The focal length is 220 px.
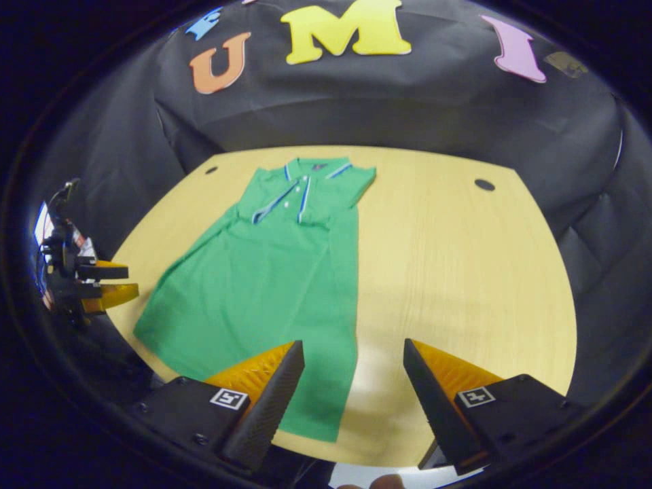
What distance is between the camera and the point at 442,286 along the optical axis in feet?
0.83

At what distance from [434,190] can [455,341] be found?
33.9cm

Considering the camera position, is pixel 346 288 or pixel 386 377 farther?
pixel 346 288

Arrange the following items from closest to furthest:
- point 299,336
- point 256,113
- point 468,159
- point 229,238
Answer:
1. point 299,336
2. point 229,238
3. point 468,159
4. point 256,113

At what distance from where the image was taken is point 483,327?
0.20 metres

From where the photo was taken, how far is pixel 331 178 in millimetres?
479

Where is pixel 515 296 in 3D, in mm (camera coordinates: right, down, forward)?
(257, 81, 211)

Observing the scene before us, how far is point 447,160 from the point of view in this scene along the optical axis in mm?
500

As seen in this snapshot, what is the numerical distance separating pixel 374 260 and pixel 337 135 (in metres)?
0.50

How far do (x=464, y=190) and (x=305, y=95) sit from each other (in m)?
0.52

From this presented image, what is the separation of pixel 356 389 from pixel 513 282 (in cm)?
26.7

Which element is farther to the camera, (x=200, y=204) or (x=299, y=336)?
(x=200, y=204)

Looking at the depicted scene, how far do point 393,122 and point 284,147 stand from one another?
1.228ft

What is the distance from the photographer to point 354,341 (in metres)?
0.23

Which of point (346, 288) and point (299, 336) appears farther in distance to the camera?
point (346, 288)

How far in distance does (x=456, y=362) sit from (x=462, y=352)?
5.46 inches

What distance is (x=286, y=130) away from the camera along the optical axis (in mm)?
625

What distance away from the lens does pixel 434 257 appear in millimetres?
287

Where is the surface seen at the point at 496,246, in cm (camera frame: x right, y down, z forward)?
(27.4, 0.1, 27.8)

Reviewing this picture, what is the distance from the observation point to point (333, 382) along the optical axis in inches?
7.61

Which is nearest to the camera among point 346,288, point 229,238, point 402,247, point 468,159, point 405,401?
point 405,401

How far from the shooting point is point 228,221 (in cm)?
41.2

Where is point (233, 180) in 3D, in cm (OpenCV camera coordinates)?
(-26.8, -20.4, 56.7)
